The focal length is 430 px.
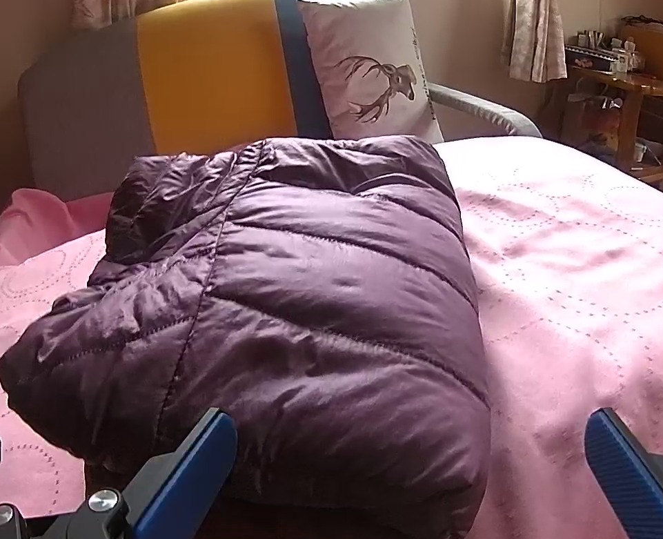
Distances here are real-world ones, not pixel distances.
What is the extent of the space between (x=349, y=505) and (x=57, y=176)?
117.7cm

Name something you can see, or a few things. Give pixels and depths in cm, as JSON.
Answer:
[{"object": "pink bed cover", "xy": [602, 317], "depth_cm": 28.0}]

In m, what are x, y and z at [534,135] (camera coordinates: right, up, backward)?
(0.461, 0.322, -0.877)

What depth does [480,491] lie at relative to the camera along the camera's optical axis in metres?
0.14

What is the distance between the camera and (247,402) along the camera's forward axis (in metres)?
0.14

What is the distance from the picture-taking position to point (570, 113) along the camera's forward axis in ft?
5.41

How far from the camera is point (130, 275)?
0.668 ft

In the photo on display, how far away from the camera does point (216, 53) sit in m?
1.01

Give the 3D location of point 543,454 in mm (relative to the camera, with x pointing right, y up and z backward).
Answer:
(116, -104, -200)

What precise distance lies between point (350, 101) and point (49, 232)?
0.85m

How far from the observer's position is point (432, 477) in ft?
0.44

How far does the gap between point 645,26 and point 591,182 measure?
75.75 inches

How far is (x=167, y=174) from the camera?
10.48 inches

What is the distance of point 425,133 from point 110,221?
3.370 feet

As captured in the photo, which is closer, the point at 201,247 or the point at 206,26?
the point at 201,247

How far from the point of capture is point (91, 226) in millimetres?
993

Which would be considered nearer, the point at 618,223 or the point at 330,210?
the point at 330,210

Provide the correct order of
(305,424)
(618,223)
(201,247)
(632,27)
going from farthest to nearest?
(632,27) > (618,223) > (201,247) > (305,424)
